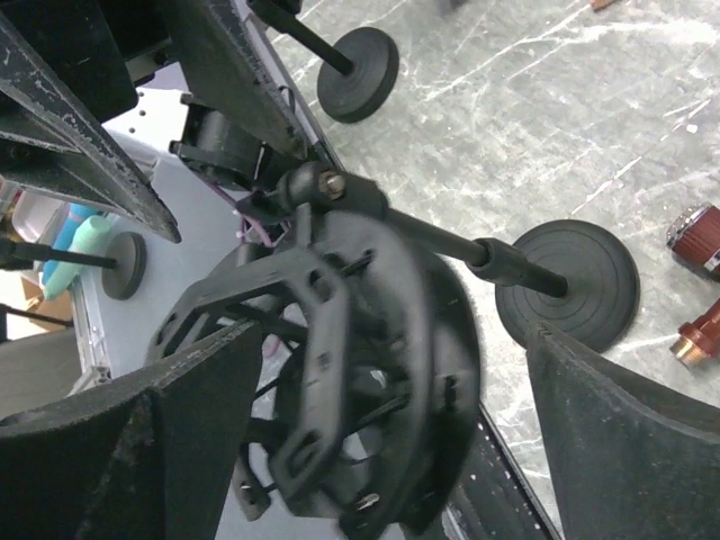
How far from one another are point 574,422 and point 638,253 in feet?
0.947

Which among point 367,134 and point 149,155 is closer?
point 149,155

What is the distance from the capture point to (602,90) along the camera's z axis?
37.5cm

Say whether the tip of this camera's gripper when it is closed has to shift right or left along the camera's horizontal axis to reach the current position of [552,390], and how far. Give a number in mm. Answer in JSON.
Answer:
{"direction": "right", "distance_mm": 38}

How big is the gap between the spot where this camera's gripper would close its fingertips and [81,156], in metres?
0.117

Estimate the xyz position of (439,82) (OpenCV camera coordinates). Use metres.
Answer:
(0.080, -0.188, 0.483)

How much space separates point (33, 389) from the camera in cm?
120.5

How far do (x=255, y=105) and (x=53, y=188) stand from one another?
0.078 metres

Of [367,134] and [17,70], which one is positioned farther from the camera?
[367,134]

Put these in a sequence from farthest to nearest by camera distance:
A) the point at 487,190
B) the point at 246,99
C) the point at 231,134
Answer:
the point at 231,134, the point at 487,190, the point at 246,99

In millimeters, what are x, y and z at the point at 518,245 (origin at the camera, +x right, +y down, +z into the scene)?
(128, -20, 384)

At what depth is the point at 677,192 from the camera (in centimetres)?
32.8

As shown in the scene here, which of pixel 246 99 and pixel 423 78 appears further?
pixel 423 78

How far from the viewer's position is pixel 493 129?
0.434 meters

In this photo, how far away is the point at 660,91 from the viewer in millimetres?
346

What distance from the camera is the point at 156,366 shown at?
0.360 ft

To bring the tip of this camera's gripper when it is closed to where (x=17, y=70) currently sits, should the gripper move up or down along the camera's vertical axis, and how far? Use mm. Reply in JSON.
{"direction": "up", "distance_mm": 73}

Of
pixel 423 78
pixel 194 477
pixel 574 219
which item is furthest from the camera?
pixel 423 78

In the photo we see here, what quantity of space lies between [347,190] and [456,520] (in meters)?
0.331

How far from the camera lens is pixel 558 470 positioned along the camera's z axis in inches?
4.48

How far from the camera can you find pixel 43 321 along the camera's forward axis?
8.137 ft

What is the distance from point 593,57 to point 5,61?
15.59 inches

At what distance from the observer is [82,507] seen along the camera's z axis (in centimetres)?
7.4

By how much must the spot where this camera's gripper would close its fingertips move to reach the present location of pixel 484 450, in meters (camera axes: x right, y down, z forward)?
(0.091, 0.129, 0.239)

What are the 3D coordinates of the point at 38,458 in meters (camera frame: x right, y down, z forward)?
(-0.041, 0.024, 0.066)

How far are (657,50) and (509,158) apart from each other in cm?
13.9

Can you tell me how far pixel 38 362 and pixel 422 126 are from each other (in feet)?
3.795
